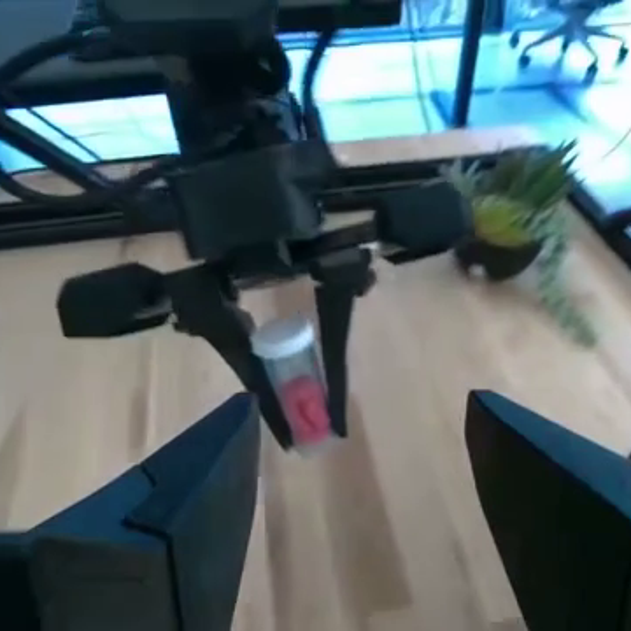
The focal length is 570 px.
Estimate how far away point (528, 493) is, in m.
0.08
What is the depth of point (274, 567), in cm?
38.2
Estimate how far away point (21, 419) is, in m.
0.47
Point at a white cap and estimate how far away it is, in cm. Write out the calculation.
Position in the image: (281, 339)
Edges: (251, 345), (313, 332)
Size in the image = sqrt((313 - 251)^2 + (345 - 332)^2) = 63 px
Real size ≈ 2.8 cm
Distance = focal length * real size / size in the image = 570 * 2.8 / 63 = 25.3 cm
